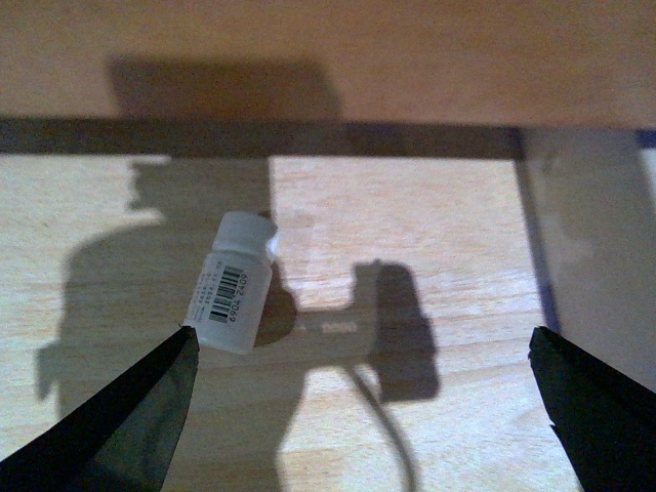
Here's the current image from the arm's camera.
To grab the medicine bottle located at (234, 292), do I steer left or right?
left
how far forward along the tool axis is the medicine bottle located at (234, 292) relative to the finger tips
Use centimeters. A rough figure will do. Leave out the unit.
5
